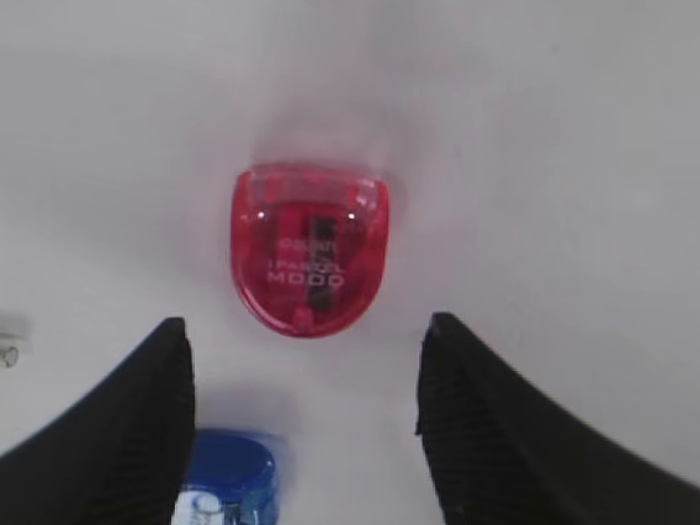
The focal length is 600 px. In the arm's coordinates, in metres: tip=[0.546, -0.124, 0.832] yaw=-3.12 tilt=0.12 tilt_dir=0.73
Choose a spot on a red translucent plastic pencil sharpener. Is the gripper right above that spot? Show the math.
Red translucent plastic pencil sharpener: pixel (309, 249)
Spot straight below the gripper: (308, 274)
Gap right in the image ~ 0.000 m
Gap up in the image ~ 0.006 m
Image right, in the arm's axes = (cos(yaw), sin(yaw)) = (cos(-3.12), sin(-3.12)) = (-1.000, -0.022)
Image up, in the arm's axes = (-sin(yaw), cos(yaw)) = (0.022, -1.000)
Move = gap right * image right + gap up * image up = 0.000 * (-1.000, -0.022) + 0.006 * (0.022, -1.000) = (0.000, -0.006) m
New position = tip + move = (0.546, -0.124) + (0.000, -0.006) = (0.546, -0.130) m
Distance to move = sqrt(0.000**2 + (-0.006)**2) = 0.006 m
Lined up (within 0.02 m)? 0.006 < 0.02, so yes
